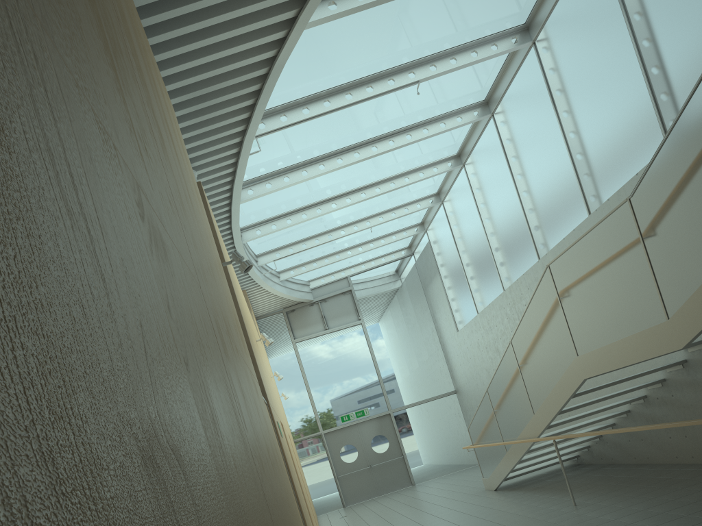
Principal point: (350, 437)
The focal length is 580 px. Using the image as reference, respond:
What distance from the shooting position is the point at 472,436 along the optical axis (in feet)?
34.5

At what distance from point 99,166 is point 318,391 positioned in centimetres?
1514

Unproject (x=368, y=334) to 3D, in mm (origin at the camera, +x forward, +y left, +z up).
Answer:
(16119, -484, 2842)

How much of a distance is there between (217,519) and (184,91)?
6166mm

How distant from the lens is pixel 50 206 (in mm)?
541

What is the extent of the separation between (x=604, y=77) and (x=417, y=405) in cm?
1004

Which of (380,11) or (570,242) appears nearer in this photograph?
(380,11)

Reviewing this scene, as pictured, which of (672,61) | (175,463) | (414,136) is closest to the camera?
(175,463)

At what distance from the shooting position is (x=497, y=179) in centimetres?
1004

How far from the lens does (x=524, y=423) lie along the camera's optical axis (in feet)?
26.1

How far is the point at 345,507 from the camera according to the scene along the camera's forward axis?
1567 centimetres

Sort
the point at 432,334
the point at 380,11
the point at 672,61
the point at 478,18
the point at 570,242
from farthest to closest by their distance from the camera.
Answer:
the point at 432,334 → the point at 570,242 → the point at 478,18 → the point at 380,11 → the point at 672,61

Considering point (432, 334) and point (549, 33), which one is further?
point (432, 334)

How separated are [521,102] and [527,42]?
87cm

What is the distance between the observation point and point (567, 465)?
10.5 meters

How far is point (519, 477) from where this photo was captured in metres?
11.0

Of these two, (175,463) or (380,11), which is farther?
(380,11)

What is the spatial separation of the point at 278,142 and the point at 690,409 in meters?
6.51

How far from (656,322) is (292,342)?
1207 cm

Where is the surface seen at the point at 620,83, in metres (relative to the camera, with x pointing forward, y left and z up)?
(6.50, -3.00, 3.94)

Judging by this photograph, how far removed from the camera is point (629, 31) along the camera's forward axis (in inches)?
241

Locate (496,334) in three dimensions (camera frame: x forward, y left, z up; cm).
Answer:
(1209, -302, 213)

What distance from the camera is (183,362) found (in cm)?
104
